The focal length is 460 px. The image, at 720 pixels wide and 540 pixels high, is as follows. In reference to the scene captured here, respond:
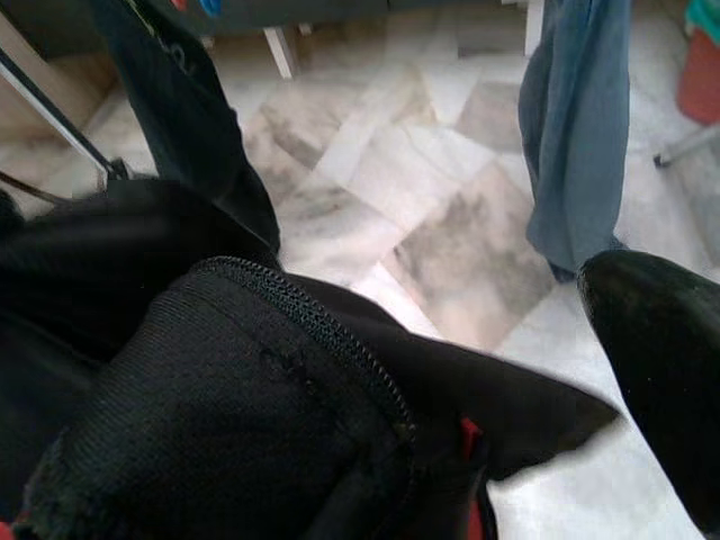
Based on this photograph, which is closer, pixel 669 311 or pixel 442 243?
pixel 669 311

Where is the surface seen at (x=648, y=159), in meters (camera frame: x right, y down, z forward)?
(0.572, -0.209, 0.896)

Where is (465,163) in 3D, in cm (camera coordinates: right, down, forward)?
(22.4, -21.8, 98.1)

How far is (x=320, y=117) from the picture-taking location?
1132 mm

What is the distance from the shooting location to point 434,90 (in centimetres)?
108.4

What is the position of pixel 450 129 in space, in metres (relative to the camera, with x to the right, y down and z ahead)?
(0.202, -0.304, 1.026)

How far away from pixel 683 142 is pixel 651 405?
1.035 metres

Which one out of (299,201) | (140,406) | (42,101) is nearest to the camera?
(140,406)

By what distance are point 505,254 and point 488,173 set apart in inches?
7.64

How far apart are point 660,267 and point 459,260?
0.822m

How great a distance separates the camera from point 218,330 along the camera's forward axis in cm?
6.9

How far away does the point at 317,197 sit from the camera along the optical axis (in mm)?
1033

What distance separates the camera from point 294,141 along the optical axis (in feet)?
3.679

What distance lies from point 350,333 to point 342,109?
1121 mm

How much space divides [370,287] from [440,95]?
50.9cm

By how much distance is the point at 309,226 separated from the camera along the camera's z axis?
100.5cm

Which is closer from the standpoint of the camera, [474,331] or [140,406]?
[140,406]

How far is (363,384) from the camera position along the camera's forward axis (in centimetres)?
7.2

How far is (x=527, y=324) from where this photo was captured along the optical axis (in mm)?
803

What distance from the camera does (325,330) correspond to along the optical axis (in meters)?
0.072

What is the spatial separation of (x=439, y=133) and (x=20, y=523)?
1048 mm

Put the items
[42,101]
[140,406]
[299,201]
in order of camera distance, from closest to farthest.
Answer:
[140,406], [42,101], [299,201]

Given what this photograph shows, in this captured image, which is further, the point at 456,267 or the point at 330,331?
the point at 456,267
